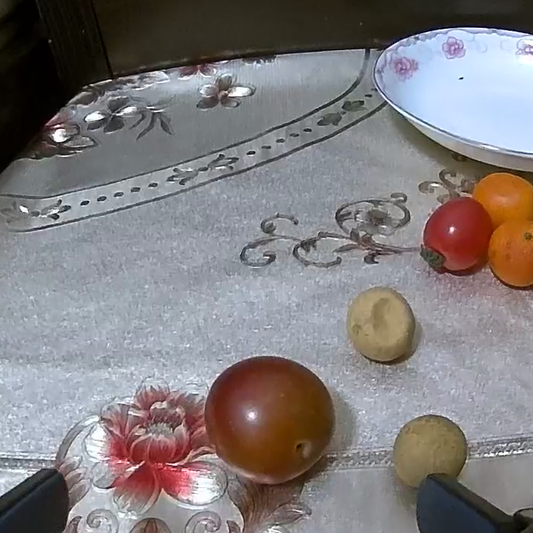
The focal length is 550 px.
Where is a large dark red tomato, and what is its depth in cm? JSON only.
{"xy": [270, 414], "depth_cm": 16.6}
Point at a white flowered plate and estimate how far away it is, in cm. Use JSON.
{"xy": [503, 98], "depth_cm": 31.8}
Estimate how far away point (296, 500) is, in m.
0.182
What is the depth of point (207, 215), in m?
0.284
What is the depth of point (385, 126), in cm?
32.2
